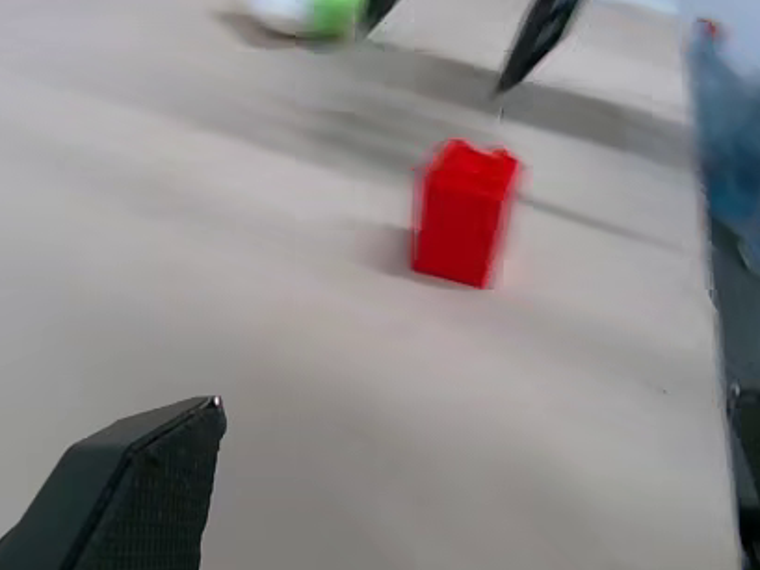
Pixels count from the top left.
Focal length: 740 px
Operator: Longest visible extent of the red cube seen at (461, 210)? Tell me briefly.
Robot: Somewhere around 4.7 cm.
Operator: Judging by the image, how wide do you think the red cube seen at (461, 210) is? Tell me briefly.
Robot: Looks like 3.0 cm.
